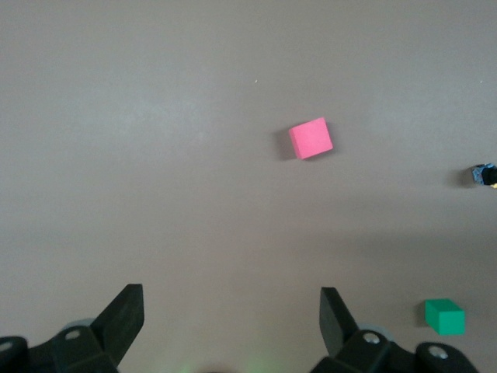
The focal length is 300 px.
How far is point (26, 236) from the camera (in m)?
0.634
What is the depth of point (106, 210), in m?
0.623
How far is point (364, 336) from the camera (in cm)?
10.5
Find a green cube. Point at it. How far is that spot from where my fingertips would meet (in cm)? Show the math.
Where the fingertips would meet: at (232, 303), depth ≈ 16.4 cm
Green cube: at (444, 315), depth ≈ 58.8 cm
Ahead = object depth - fingertip depth = 58.8 - 16.4 = 42.4 cm
Right of the fingertips ≈ 39.2 cm
Down from the fingertips ≈ 18.5 cm
Straight-line distance = sqrt(ahead^2 + right^2 + down^2) = sqrt(42.4^2 + 39.2^2 + 18.5^2) = 60.6 cm
